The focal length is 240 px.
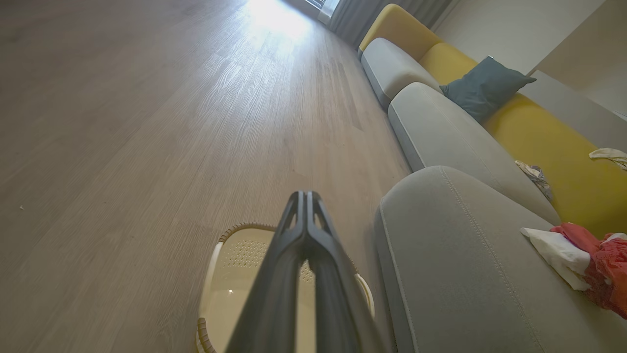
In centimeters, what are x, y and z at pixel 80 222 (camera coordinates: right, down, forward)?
(-44.2, 10.1, 44.2)

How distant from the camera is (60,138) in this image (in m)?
0.52

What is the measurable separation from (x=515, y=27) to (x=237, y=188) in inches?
110.02

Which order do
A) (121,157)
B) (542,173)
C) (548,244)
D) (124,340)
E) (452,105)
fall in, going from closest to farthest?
(124,340) → (548,244) → (121,157) → (542,173) → (452,105)

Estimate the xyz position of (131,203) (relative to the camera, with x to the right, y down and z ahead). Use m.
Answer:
(-0.393, 0.074, 0.513)

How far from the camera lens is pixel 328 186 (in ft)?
2.97

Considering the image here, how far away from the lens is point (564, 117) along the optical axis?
1.45m

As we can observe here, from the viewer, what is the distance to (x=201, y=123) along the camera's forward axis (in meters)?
0.79

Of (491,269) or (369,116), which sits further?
(369,116)

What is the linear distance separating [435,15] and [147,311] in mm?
4022

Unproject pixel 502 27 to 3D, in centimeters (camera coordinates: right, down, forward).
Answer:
(181.4, -135.9, 218.7)

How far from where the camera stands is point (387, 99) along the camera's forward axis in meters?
1.87

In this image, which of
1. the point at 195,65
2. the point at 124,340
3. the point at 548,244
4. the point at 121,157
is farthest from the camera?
the point at 195,65

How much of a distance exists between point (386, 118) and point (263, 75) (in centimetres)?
100.2

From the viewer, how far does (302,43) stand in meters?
2.06

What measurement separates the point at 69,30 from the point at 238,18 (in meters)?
1.13

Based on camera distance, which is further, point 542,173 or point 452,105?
point 452,105

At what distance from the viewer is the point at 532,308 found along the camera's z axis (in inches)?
15.25

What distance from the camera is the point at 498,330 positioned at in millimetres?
388

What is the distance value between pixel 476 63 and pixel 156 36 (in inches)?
88.90

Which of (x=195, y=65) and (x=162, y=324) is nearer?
(x=162, y=324)

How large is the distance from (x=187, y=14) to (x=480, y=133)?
1729 mm

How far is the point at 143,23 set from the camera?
3.316 feet
